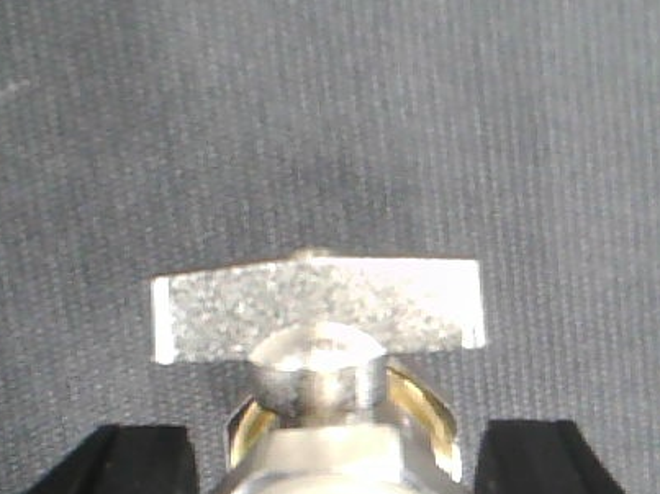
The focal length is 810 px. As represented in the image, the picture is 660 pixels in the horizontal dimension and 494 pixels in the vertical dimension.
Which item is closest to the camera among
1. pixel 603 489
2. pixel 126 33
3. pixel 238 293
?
pixel 603 489

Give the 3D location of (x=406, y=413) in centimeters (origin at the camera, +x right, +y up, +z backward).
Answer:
(1.0, -2.2, -10.5)

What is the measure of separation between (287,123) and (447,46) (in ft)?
0.117

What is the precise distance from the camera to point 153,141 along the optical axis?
16.2 centimetres

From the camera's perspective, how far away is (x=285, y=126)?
0.163m

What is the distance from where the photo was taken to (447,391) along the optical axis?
0.565 feet

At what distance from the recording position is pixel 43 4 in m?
0.157

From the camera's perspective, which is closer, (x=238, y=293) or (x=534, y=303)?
(x=238, y=293)

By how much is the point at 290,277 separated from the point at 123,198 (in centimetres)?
5.9

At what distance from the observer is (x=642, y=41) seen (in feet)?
0.536

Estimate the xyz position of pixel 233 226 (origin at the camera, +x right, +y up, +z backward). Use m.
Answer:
(-0.020, 0.004, -0.165)

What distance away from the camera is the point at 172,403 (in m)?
0.169

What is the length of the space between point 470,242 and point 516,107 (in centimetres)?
2.9

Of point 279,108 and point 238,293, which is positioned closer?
point 238,293

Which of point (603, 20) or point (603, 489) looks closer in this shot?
point (603, 489)

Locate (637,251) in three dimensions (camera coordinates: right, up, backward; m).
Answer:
(0.064, -0.001, -0.170)

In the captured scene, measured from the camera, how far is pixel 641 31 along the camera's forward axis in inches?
6.42

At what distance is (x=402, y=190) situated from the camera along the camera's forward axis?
16.6cm

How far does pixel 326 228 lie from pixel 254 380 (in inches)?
2.41

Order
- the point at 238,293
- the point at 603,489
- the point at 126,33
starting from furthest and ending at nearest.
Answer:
1. the point at 126,33
2. the point at 238,293
3. the point at 603,489

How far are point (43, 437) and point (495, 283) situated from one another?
100 mm

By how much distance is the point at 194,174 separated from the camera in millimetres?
163
